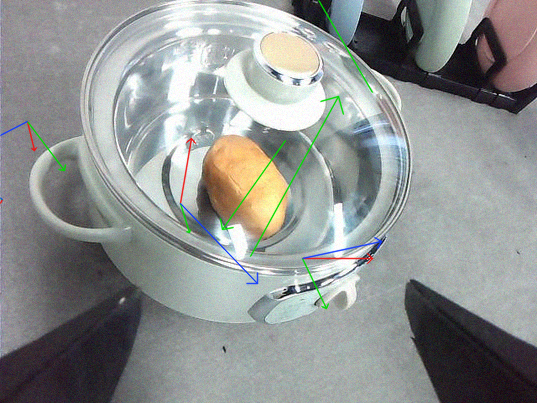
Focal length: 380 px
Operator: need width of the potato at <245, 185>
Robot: 6.6 centimetres
